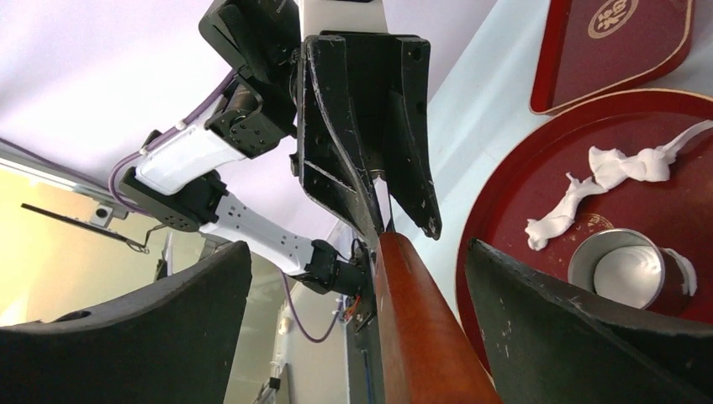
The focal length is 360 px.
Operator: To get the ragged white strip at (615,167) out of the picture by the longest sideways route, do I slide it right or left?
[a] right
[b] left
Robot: b
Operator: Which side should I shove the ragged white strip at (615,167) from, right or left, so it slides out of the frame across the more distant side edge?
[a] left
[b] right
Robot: b
